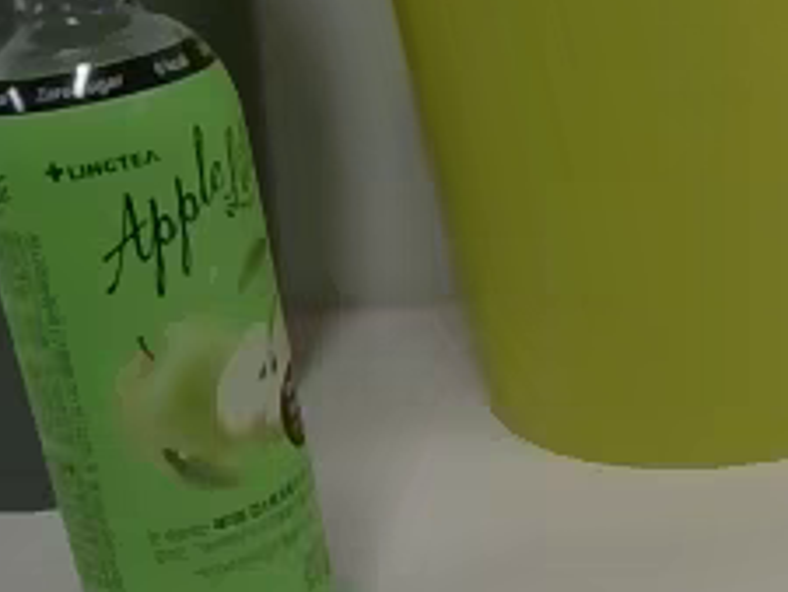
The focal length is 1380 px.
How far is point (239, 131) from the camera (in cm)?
30.9
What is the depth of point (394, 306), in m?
0.631
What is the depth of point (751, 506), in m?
0.419
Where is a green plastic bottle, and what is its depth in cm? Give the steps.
Location: (117, 201)
Edges: (12, 333), (270, 268)
Size in pixels = sqrt((270 - 12)^2 + (333 - 268)^2) = 266 px
True size: about 6.0 cm
Depth = focal length * true size / size in pixels = 1380 * 6.0 / 266 = 31.1 cm
